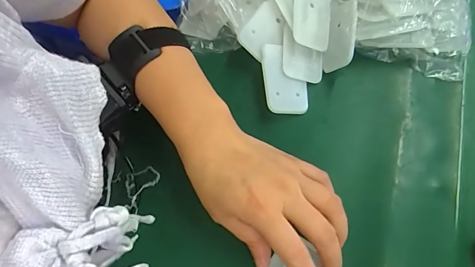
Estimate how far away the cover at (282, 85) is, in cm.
32.0
